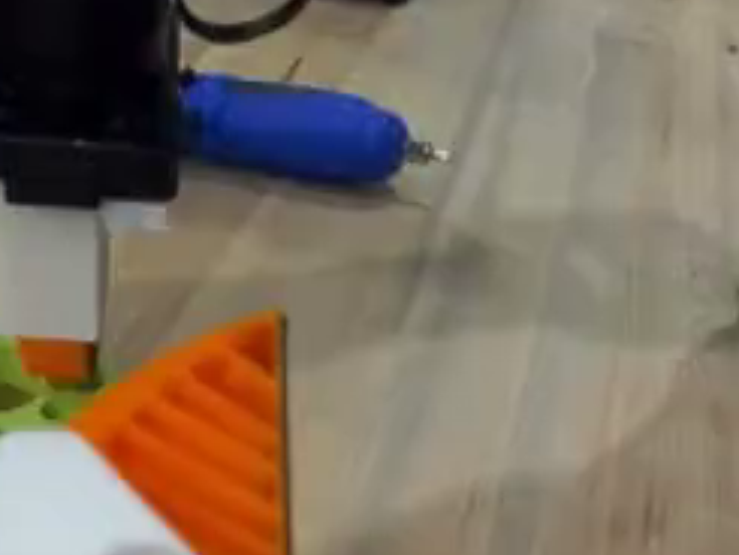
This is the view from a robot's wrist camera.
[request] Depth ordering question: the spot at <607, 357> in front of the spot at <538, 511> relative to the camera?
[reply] no
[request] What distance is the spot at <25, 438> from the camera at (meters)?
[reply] 0.149
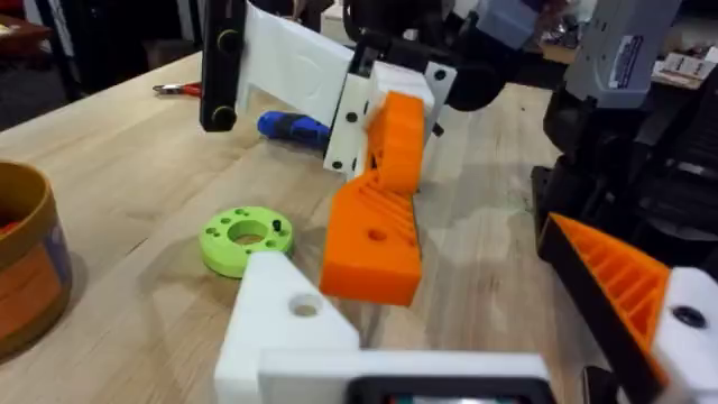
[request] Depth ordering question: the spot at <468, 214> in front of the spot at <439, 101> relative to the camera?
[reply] no
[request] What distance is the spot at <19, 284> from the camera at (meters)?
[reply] 0.274
